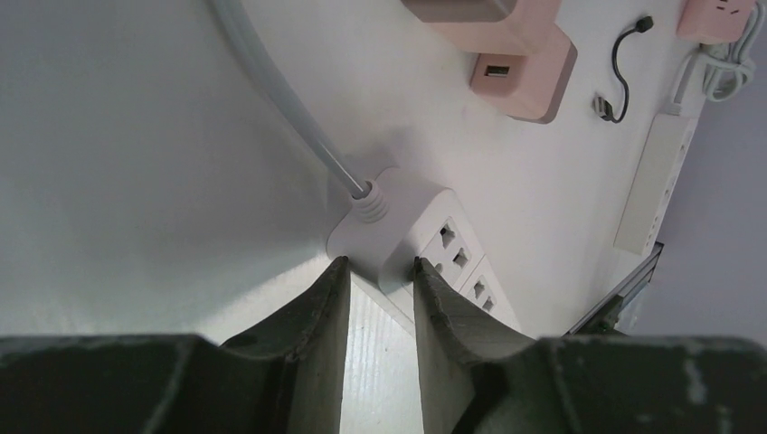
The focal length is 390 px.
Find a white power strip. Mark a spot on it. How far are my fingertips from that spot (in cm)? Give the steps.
Where the fingertips would meet: pixel (381, 265), depth ≈ 14.9 cm
White power strip: pixel (672, 130), depth ≈ 40.2 cm
Forward = object depth - fingertip depth = 40.2 - 14.9 = 25.3 cm
Right of the fingertips ≈ 30.1 cm
Down from the fingertips ≈ -11.0 cm
Distance = √(forward² + right² + down²) = √(25.3² + 30.1² + (-11.0)²) = 40.8 cm
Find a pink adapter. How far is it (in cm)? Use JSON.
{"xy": [712, 23], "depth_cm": 34.6}
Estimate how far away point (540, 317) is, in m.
0.366
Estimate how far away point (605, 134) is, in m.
0.330
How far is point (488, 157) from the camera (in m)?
0.216
